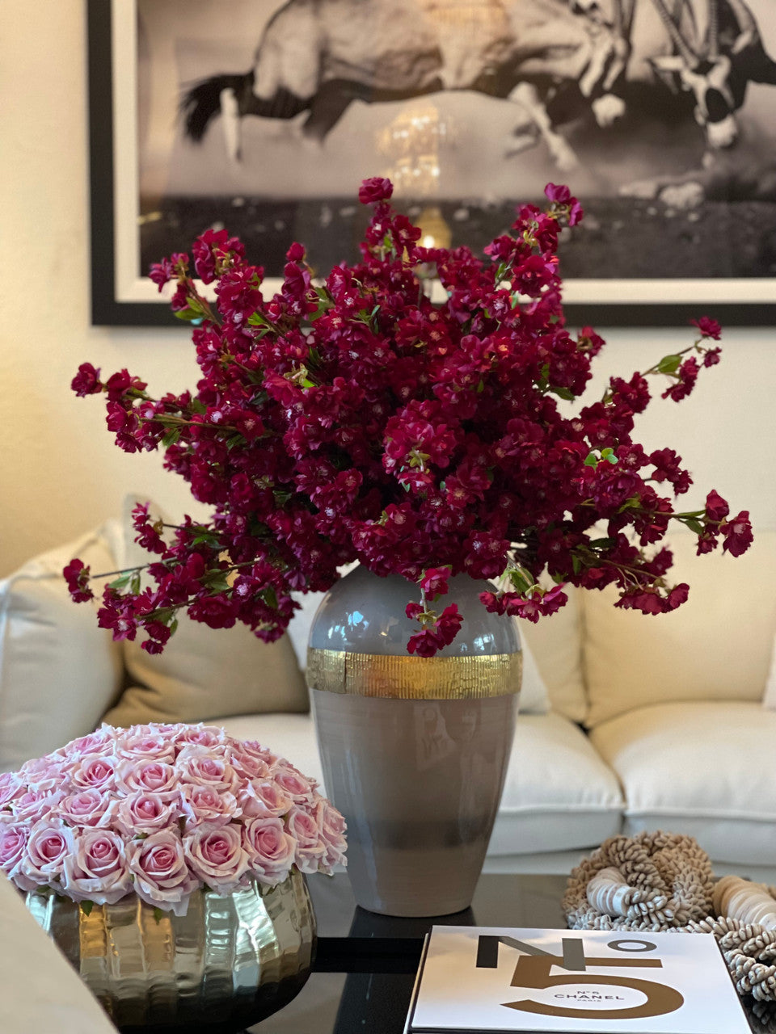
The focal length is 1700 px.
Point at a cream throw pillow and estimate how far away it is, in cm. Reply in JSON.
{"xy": [204, 667], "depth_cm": 337.1}
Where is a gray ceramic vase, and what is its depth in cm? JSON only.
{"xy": [413, 738], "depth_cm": 190.5}
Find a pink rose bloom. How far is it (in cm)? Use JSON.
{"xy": [162, 872], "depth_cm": 156.7}
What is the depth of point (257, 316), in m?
1.887
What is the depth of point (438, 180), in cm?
412.1
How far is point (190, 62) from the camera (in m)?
4.153
